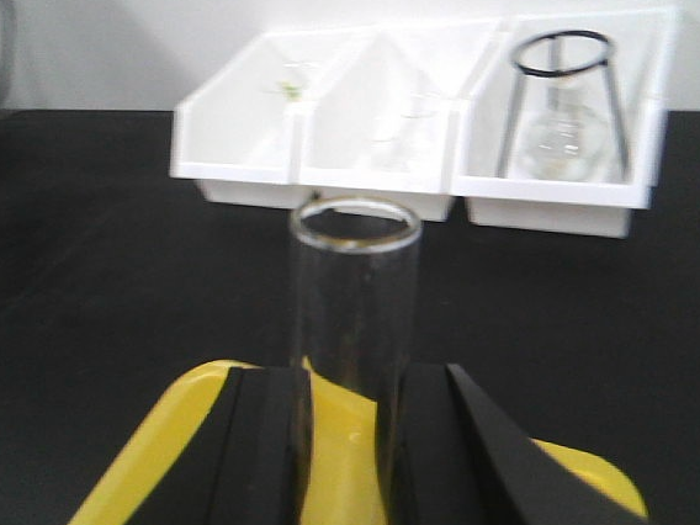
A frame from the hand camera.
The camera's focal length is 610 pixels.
Need the camera-distance difference: the surface at 219,224 minus the surface at 659,335. Round it.
23 centimetres
The surface at 327,211 or the surface at 440,323: which one is farther away from the camera?
the surface at 440,323
How far does the camera sit from the surface at 128,97? Round it.
96 centimetres
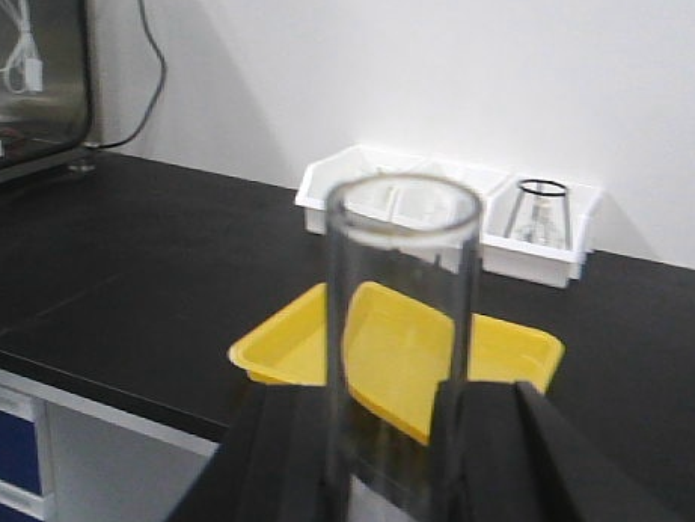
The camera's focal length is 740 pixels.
The surface at 159,424 or the surface at 475,177: which one is farther away from the camera?
the surface at 475,177
How far does the camera sit from the surface at 329,68? Round it.
140 centimetres
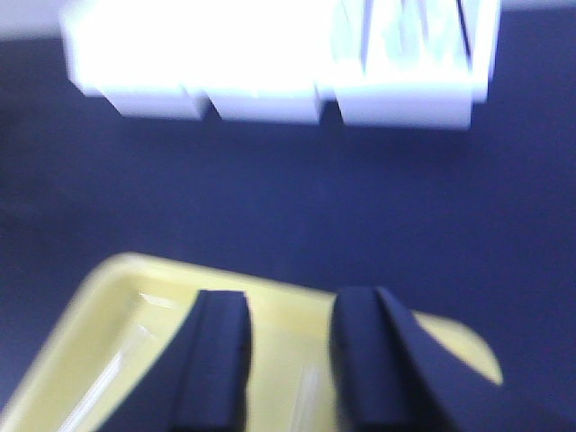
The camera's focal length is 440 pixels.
The surface at 157,110 or the surface at 246,179: which one is farther away from the camera?
the surface at 157,110
How far does the camera sit from the surface at 503,83? Round it.
47 centimetres
